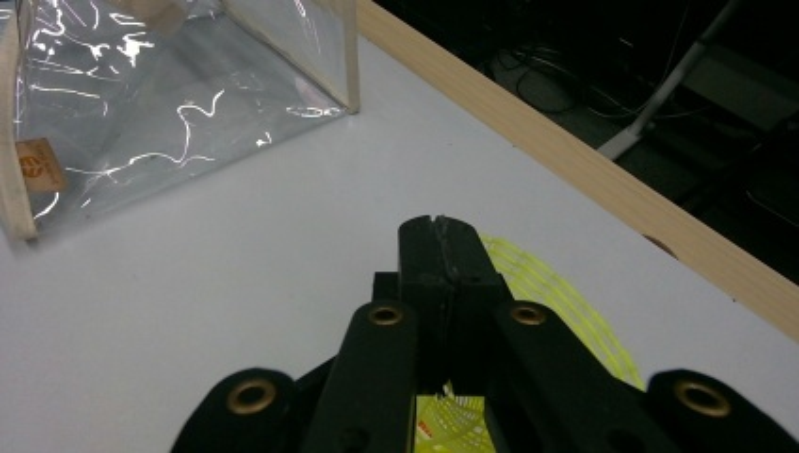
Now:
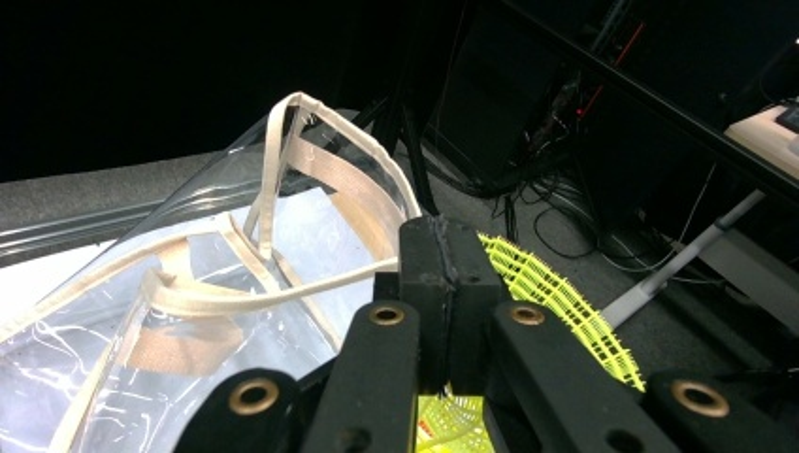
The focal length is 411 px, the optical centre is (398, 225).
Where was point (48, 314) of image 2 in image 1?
out of view
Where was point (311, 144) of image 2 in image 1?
out of view
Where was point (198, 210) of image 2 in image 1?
out of view
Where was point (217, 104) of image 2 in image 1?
out of view
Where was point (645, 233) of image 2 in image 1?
[630, 83]
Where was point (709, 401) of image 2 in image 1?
on the gripper
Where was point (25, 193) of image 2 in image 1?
out of view
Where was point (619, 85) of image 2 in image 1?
out of view
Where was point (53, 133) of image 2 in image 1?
out of view
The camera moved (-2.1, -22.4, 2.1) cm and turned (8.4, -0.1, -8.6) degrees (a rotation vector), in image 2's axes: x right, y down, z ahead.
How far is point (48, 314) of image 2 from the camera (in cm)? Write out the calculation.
Match in image 1: out of view, so can't triangulate
Depth by eye ≈ 29.6 cm
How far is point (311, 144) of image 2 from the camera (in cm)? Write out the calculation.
Match in image 1: out of view, so can't triangulate
Depth by eye ≈ 32.6 cm
